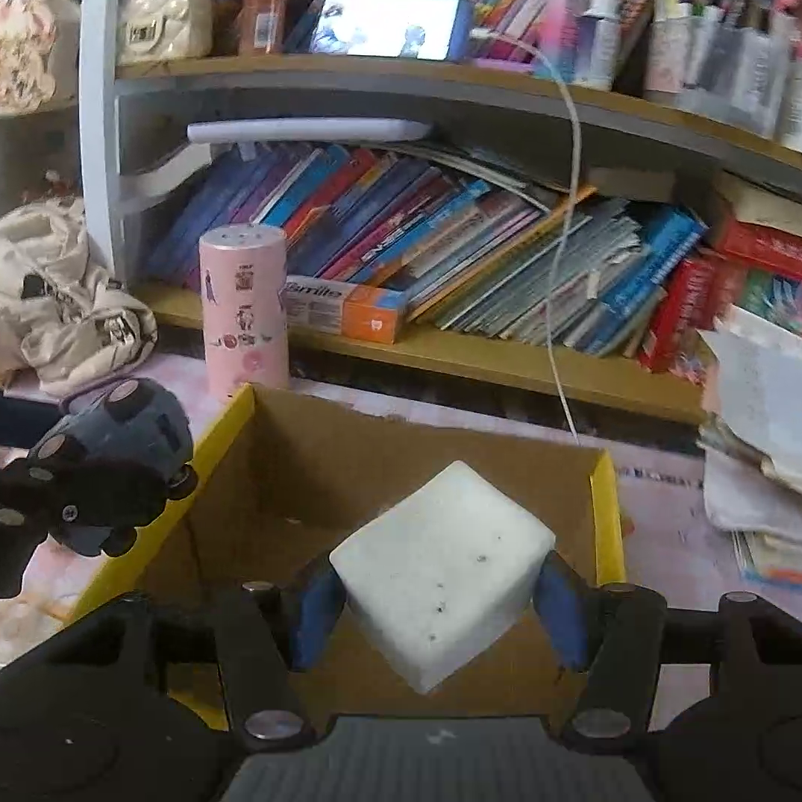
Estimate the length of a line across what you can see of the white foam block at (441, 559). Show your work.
Physical size ~ 4.2 cm
Edges: (399, 503), (498, 637)
Size in the image = sqrt((498 - 399)**2 + (637 - 503)**2) = 167 px
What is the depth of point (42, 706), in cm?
4.9
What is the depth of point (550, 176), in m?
0.548
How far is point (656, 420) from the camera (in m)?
0.582
